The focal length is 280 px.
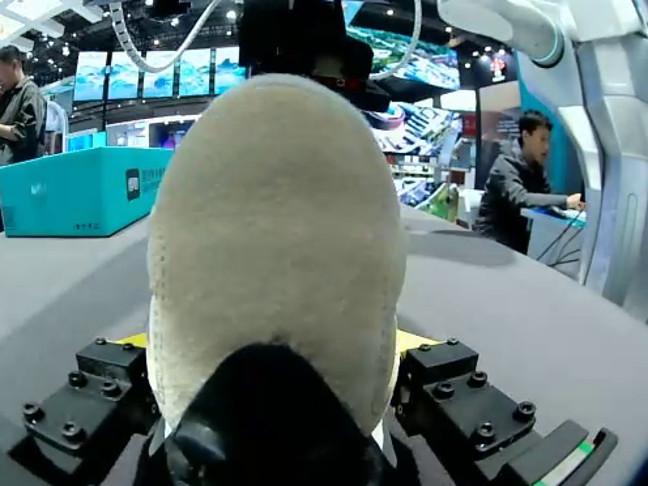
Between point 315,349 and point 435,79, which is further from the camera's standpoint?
point 435,79

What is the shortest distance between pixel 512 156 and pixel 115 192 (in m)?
1.62

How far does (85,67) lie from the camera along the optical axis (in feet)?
9.30

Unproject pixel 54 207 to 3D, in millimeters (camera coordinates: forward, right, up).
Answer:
(281, -429, 52)

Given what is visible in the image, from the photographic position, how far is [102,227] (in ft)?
1.04

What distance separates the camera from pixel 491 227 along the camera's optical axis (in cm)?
130.3

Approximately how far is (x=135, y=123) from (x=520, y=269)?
207.90 inches

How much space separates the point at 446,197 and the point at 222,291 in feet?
8.96

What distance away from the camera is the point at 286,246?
65 mm

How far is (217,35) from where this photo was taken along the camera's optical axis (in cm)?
356.7

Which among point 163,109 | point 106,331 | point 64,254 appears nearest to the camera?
point 106,331

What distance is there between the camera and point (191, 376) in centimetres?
6.1

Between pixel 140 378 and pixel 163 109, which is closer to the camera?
pixel 140 378

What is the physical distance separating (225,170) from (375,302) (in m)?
0.05

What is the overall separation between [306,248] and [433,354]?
59 mm

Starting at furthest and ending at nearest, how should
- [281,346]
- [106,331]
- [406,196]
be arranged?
[406,196] > [106,331] > [281,346]

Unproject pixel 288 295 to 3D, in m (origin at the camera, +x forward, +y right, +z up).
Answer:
(0.065, -0.008, -0.013)

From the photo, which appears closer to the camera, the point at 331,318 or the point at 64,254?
the point at 331,318

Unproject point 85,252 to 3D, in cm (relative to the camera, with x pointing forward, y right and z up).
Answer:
(26.0, -30.6, -1.7)

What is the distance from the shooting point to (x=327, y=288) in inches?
2.64

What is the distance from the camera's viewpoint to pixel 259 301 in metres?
0.06

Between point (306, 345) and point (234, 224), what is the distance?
3.4 centimetres

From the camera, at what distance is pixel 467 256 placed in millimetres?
321
